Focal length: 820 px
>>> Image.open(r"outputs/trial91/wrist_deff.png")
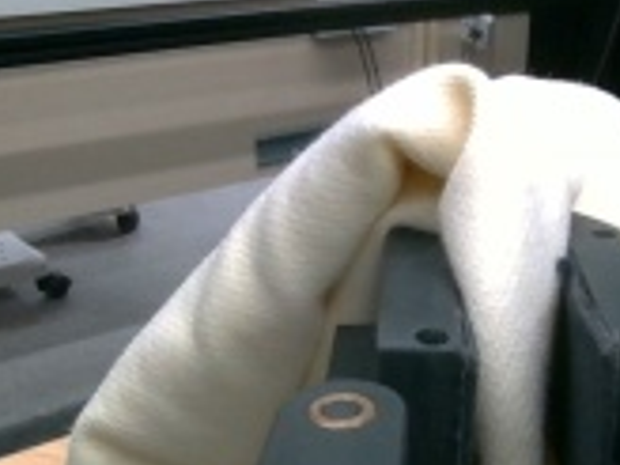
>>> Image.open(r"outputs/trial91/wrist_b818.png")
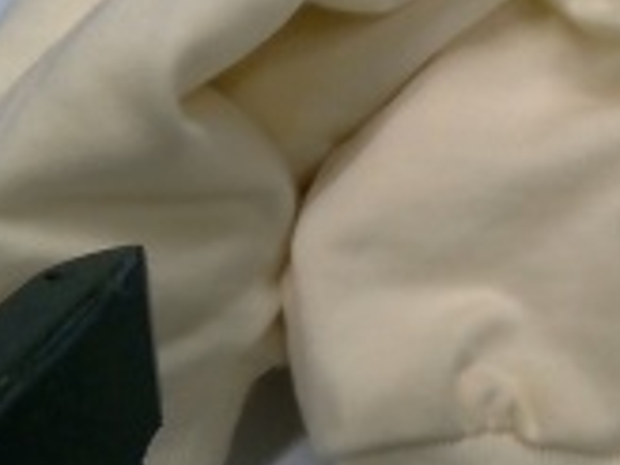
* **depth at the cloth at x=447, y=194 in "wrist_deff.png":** 3.8 in
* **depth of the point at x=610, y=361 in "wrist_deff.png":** 3.0 in
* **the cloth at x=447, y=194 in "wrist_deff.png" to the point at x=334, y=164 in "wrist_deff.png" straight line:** 0.6 in
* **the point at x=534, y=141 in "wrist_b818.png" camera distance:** 6.5 in
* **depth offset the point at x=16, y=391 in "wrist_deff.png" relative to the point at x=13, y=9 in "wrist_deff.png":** 11.7 in
